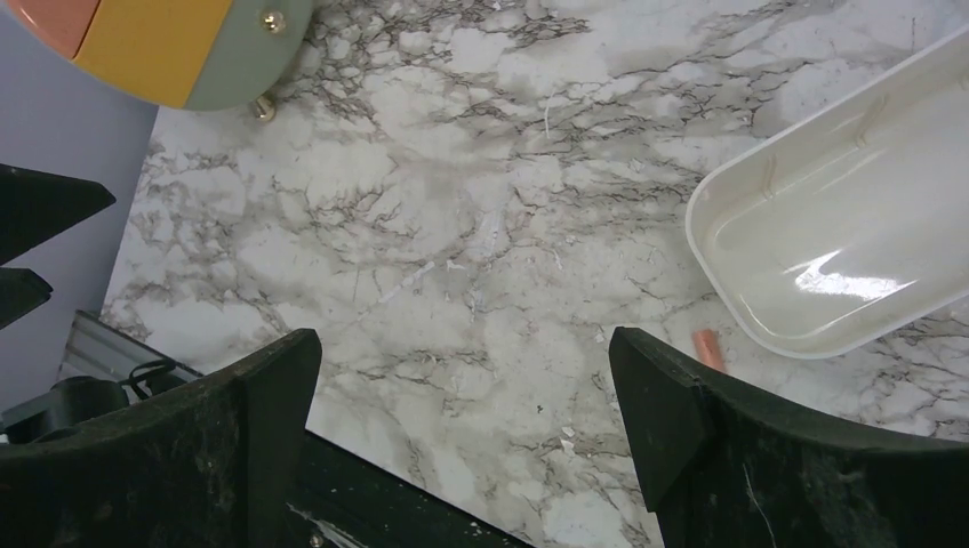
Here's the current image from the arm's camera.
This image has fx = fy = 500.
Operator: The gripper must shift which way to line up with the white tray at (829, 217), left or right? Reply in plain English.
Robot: Aligning the TCP with the white tray at (829, 217) requires a shift to the right.
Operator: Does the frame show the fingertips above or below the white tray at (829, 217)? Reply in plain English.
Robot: In the frame, the fingertips are below the white tray at (829, 217).
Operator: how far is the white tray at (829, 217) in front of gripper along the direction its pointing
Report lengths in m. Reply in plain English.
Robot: Only counting the approach direction, the white tray at (829, 217) is forward of the fingertip plane by 0.129 metres.
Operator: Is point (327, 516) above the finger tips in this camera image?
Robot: No.
